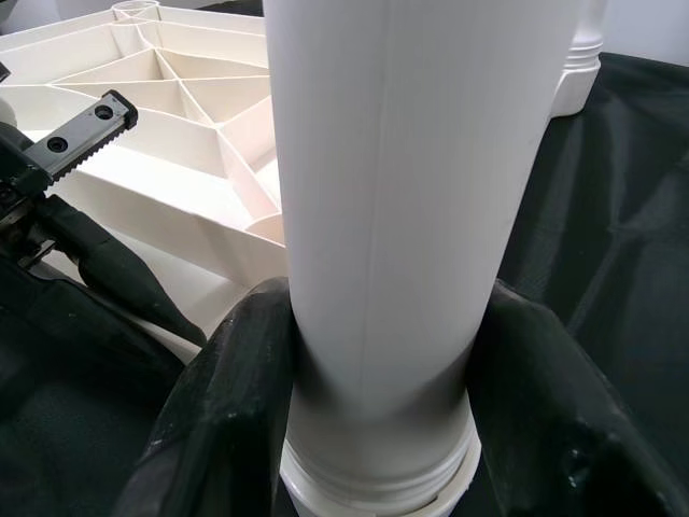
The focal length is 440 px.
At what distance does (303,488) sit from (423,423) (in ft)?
0.110

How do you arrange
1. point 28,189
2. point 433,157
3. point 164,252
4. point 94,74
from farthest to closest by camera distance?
point 94,74
point 164,252
point 28,189
point 433,157

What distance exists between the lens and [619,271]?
211 millimetres

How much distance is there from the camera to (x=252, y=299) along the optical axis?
0.078m

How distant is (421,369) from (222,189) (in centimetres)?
21.9

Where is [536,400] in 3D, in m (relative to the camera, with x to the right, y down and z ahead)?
(0.028, 0.021, 0.062)

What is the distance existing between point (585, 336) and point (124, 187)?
0.208 meters

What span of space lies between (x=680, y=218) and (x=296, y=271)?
274mm

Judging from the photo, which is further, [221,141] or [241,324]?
[221,141]

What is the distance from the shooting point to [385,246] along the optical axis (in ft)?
0.185

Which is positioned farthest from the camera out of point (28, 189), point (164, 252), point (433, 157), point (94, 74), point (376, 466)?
point (94, 74)

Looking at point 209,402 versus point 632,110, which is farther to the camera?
point 632,110

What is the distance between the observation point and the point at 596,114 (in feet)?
1.217

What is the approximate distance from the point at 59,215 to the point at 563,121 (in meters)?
0.365

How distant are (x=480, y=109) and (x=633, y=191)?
279 millimetres

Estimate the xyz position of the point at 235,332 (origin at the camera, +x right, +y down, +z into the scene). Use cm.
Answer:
(-1.7, 1.2, 6.8)

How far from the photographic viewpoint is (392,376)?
6.7cm

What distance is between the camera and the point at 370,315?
61 millimetres

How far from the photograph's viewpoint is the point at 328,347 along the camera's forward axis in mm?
68

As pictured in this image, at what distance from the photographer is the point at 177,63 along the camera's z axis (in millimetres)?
363

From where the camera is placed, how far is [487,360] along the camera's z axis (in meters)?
0.075

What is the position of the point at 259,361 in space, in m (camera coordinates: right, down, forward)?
(-0.012, 0.016, 0.063)

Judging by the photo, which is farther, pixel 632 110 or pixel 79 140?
pixel 632 110
